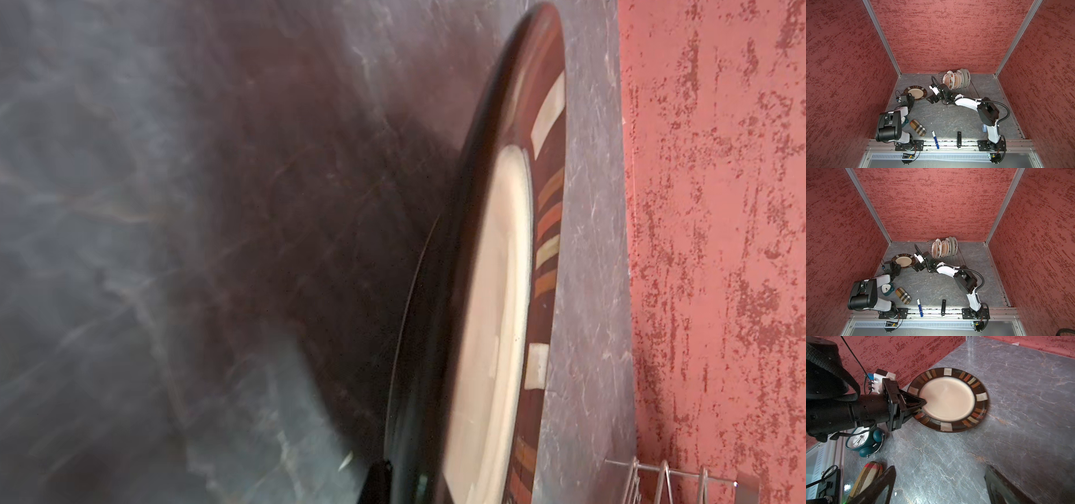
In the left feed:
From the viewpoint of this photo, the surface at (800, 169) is 32.3 cm away.
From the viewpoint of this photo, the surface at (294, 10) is 11.8 cm away.
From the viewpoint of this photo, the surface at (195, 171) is 10.0 cm away.
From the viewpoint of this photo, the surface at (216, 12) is 10.2 cm away.
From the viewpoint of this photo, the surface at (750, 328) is 38.6 cm away.
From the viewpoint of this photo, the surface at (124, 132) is 8.9 cm away.
